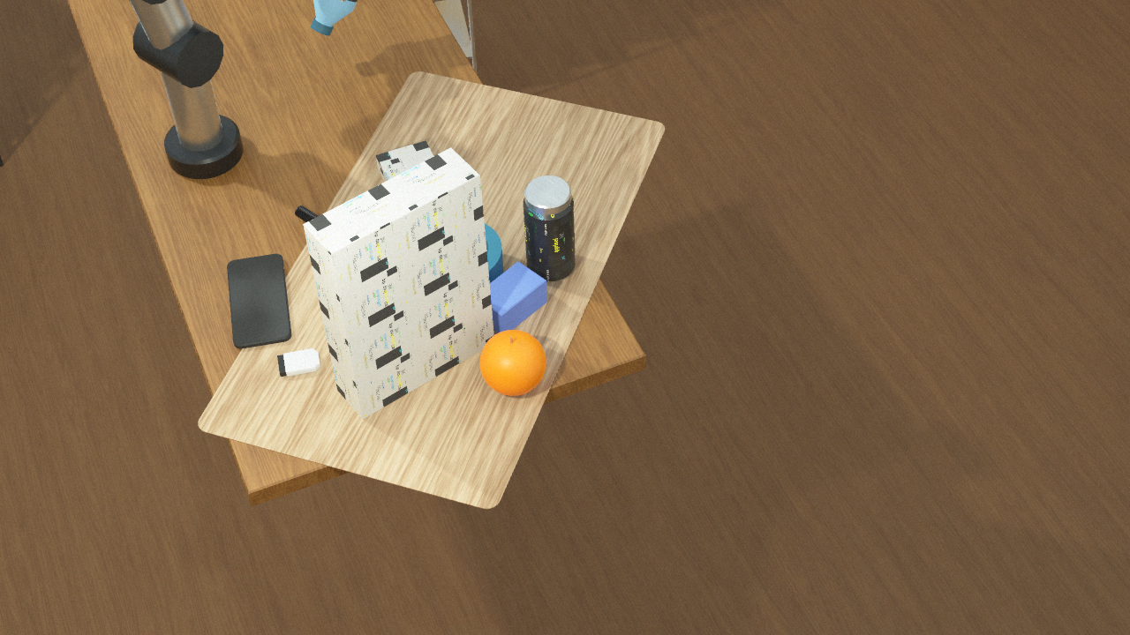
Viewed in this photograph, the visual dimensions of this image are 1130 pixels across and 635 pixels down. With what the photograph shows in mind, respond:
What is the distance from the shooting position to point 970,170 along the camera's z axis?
3.453 meters

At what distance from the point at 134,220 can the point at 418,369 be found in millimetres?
1641

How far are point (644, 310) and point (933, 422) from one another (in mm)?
594

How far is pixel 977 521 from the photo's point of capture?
2.878 m

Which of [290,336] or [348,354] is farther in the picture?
[290,336]

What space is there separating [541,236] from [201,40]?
504 millimetres

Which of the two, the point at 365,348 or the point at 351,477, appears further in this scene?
the point at 351,477

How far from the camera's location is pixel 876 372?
310.3 cm

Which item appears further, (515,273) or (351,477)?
(351,477)

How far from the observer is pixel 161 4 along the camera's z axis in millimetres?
2023

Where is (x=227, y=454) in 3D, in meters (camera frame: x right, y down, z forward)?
(-0.618, 0.251, 3.013)

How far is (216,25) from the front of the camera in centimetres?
245.2

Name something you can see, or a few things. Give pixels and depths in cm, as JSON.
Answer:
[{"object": "jar", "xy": [549, 227], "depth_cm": 201.4}, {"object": "plug", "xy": [298, 362], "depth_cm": 200.2}]

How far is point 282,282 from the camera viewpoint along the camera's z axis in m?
2.094

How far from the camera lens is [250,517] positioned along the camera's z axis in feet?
9.583

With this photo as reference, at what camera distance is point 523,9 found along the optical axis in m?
3.842

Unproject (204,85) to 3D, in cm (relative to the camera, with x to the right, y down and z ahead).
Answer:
(-47.1, -30.3, 215.3)

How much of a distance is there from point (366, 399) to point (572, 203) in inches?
13.73
